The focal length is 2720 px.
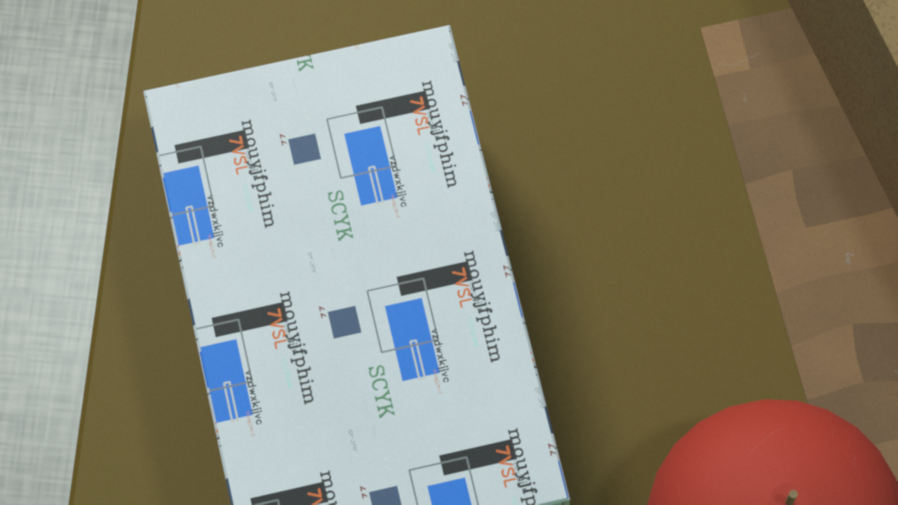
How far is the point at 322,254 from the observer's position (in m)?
0.847

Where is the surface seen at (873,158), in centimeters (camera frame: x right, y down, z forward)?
(14.4, -3.2, 92.1)

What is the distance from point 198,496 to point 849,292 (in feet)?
0.746

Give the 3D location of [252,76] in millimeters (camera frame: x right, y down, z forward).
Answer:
(-63, -56, 866)

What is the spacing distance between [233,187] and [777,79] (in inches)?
7.98

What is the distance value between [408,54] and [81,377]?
1060 millimetres

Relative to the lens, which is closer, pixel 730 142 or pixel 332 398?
pixel 332 398

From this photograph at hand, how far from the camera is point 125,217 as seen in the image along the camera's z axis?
0.922 metres

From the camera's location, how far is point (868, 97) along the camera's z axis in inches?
35.41

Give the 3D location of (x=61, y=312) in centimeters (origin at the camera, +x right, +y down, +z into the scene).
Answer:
(-27.1, 4.2, 190.4)

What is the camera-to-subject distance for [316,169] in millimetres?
856

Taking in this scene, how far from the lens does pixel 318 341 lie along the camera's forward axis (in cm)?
83.8

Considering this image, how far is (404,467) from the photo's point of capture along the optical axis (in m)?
0.825

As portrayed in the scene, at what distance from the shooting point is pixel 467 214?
85.1cm

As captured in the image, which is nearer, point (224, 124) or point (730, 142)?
point (224, 124)

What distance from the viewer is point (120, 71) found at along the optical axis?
1962 millimetres

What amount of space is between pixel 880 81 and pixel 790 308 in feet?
0.276

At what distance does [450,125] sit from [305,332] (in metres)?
0.082

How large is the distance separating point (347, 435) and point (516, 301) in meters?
0.067

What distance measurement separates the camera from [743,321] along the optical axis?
0.910 metres
